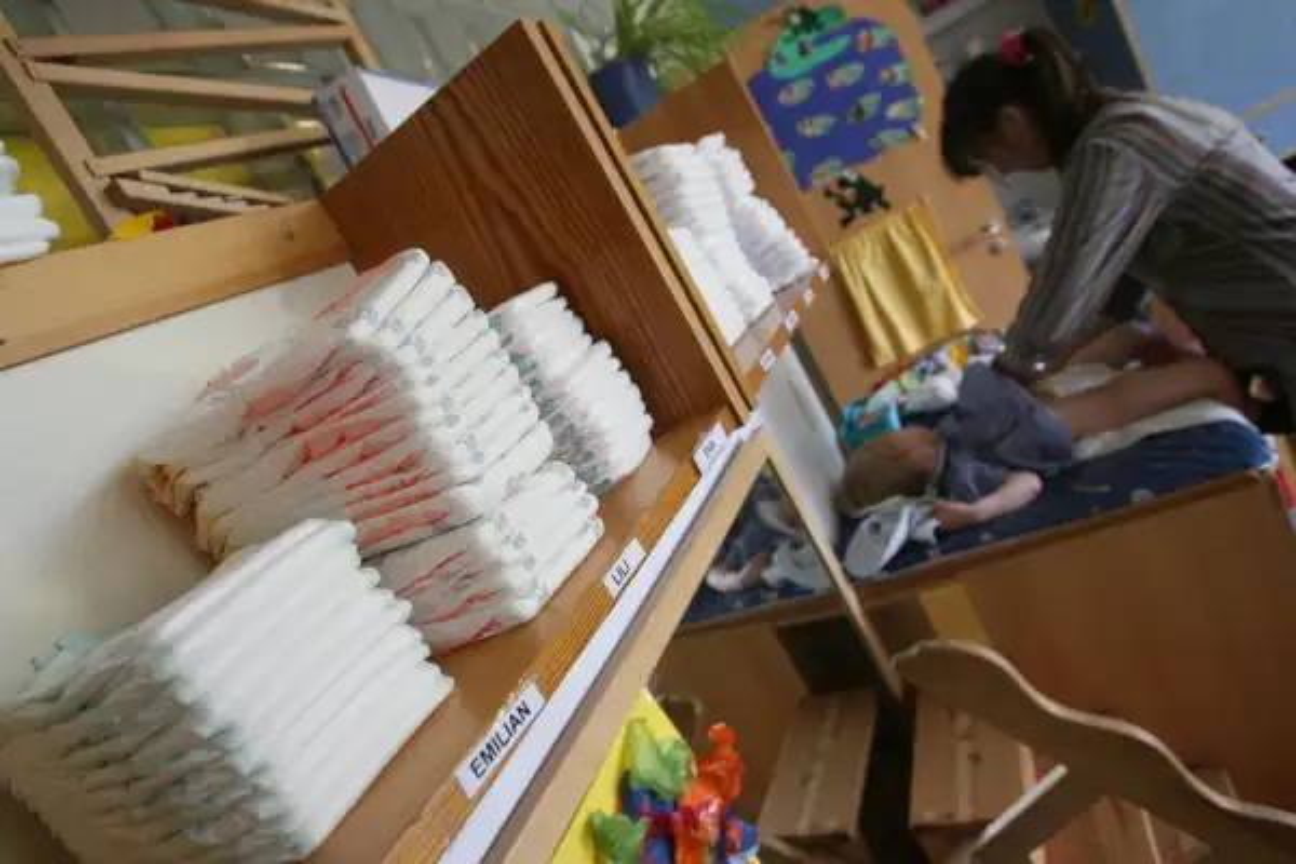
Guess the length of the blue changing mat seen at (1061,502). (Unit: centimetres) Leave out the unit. 88.5
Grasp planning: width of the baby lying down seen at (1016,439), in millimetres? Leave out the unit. 230
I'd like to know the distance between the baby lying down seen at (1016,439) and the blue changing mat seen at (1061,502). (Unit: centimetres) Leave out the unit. 15.3
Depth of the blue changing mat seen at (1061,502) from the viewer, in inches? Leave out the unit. 76.4
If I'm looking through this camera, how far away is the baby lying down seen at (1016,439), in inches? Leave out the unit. 81.0
